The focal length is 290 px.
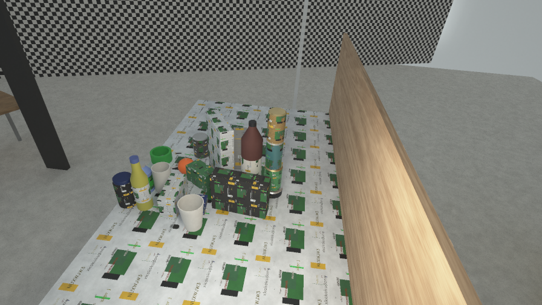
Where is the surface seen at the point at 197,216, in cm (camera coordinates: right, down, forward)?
(-25.6, 22.4, 102.3)

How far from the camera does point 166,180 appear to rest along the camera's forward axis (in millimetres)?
1194

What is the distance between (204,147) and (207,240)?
0.51 meters

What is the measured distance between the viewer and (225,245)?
1022mm

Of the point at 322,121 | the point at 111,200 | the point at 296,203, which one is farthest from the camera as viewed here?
the point at 111,200

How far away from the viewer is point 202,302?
0.85 meters

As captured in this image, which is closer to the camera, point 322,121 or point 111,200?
point 322,121

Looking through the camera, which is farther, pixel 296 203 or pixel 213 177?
pixel 296 203

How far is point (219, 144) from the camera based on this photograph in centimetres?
112.9

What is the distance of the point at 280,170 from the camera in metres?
1.17

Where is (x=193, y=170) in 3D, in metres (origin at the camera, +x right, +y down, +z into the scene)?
(-0.323, 0.075, 1.231)

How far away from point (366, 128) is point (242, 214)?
1.847 ft

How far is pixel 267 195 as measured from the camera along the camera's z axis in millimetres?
1070

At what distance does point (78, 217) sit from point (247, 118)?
4.194ft

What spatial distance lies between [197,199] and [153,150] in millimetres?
472

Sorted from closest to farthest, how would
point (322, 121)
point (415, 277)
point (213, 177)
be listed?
point (415, 277), point (213, 177), point (322, 121)

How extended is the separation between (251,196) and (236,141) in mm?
308

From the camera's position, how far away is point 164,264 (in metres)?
0.95

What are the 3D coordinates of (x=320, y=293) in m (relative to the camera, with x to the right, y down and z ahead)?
(0.151, 0.431, 0.900)

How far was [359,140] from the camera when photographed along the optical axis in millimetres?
1025

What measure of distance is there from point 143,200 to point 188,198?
0.610 feet

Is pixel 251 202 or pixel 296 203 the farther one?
pixel 296 203

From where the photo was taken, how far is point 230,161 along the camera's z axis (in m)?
1.19
